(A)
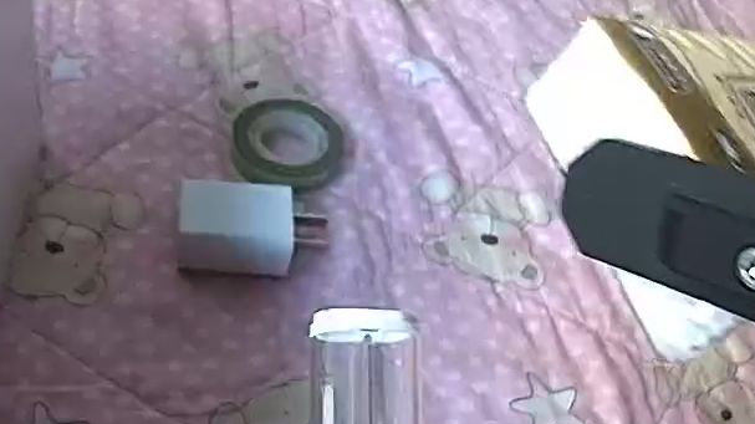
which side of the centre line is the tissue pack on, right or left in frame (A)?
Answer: right
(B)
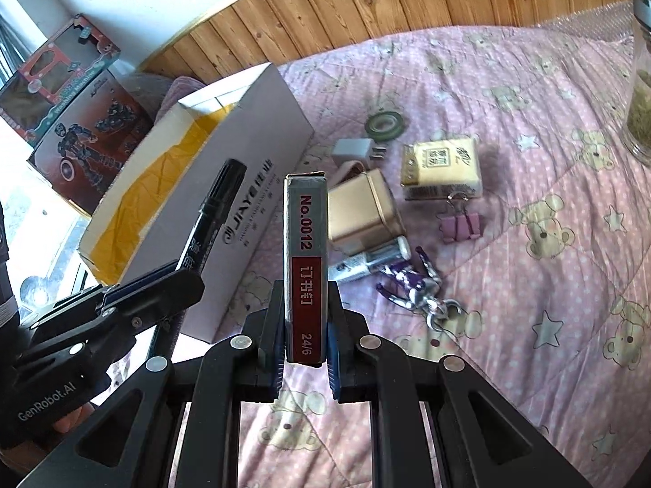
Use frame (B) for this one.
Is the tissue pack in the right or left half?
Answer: right
